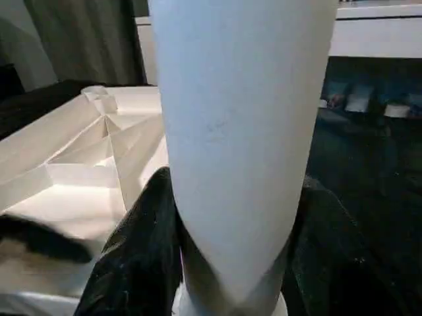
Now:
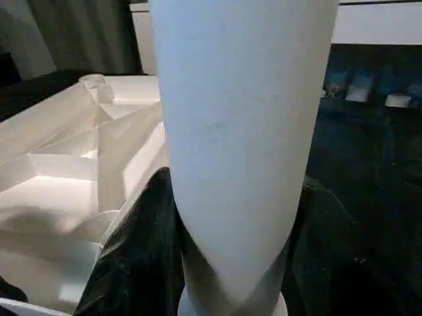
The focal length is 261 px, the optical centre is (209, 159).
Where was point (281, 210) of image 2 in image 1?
on the gripper
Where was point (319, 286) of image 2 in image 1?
on the gripper
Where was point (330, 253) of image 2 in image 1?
on the gripper
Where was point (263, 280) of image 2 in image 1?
on the gripper
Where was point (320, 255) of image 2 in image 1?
on the gripper
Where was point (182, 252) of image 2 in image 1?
on the gripper
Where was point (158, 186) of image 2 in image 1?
on the gripper
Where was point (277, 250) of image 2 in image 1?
on the gripper
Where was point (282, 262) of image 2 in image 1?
on the gripper
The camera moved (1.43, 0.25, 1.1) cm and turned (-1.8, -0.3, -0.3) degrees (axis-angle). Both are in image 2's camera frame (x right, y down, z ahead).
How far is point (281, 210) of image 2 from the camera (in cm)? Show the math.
In image 1: it moves with the camera, so can't triangulate
Estimated depth ≈ 6.5 cm
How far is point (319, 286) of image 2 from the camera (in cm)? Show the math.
In image 1: it moves with the camera, so can't triangulate
Estimated depth ≈ 6.1 cm
